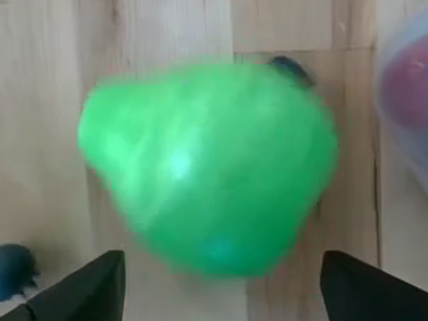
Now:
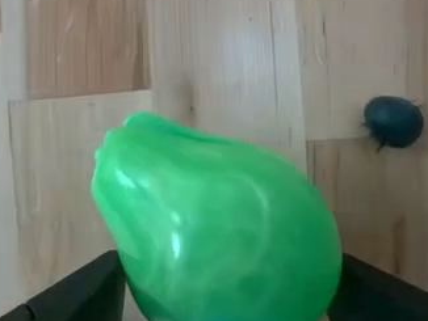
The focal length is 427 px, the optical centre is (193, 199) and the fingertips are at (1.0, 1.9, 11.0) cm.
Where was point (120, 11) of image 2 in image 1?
out of view
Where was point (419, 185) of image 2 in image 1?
[342, 102]
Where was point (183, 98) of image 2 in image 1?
[106, 0]
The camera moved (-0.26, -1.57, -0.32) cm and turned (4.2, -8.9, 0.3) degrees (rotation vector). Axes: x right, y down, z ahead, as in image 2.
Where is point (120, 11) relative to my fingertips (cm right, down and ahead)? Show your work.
Same point in image 1: out of view, so can't triangulate
Depth by eye ~ 12.3 cm
Right of the camera = (x - centre x) * depth / focal length = (120 - 193) * 12.3 / 427 = -2.1 cm
Down from the camera = (y - centre y) * depth / focal length = (11 - 199) * 12.3 / 427 = -5.4 cm
From the fingertips = (right, down, depth) - fingertips = (-2.1, -5.4, 12.3) - (1.0, 1.9, 11.0) = (-3.1, -7.3, 1.3) cm
Between the fingers? no
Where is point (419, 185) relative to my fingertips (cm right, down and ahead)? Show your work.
Same point in image 1: (342, 102)
Lens distortion: small
Without the rotation = (342, 102) rotated by (-4.2, 8.9, -0.3) degrees = (418, 128)
Parallax in y = 128 - 185 = -57 px
Pixels from centre = 128 - 199 = -71 px
Depth = (focal length * move down - pixels from centre * move ahead) / parallax = (427 * (-1.57) - (-71) * (-0.32)) / (-57) = (-670.39 - 22.72) / (-57) = -693.11 / (-57) = 12.2 cm
Right of the camera = (x - centre x) * depth / focal length = (419 - 193) * 12.2 / 427 = 6.5 cm
Down from the camera = (y - centre y) * depth / focal length = (185 - 199) * 12.2 / 427 = -0.4 cm
From the fingertips = (right, down, depth) - fingertips = (6.5, -0.4, 12.2) - (1.0, 1.9, 11.0) = (5.5, -2.3, 1.2) cm
Between the fingers? no
